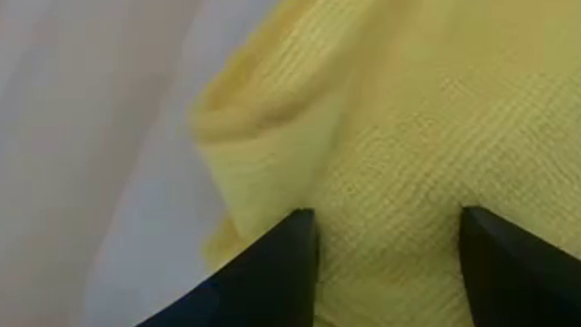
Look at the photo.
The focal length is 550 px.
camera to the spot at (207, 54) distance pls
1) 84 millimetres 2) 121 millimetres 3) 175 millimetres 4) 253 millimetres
2) 121 millimetres

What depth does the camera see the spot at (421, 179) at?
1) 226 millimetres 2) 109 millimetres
2) 109 millimetres

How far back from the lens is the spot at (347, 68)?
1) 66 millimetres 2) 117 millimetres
2) 117 millimetres

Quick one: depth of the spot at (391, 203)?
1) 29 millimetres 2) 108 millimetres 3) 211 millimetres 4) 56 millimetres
2) 108 millimetres

